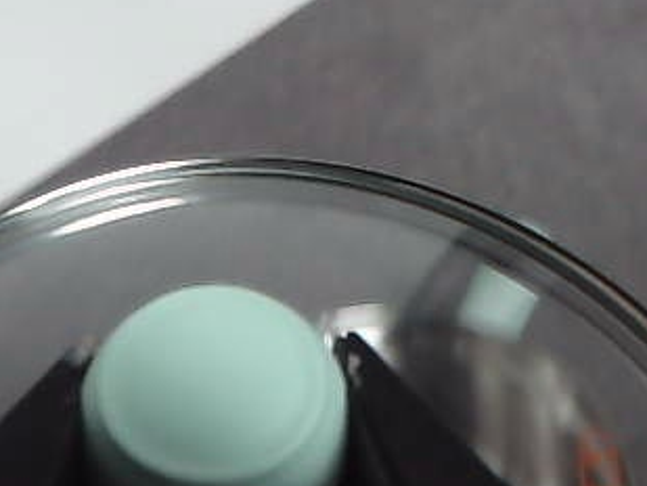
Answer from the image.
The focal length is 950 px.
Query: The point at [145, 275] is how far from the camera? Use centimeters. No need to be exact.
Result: approximately 19 cm
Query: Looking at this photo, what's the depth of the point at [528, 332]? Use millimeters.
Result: approximately 181 mm
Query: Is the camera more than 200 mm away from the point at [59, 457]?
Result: no
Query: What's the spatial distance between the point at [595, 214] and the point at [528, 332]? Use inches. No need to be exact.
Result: approximately 20 in
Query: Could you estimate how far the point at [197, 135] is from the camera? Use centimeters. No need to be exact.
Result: approximately 73 cm
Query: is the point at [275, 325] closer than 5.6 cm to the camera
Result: no
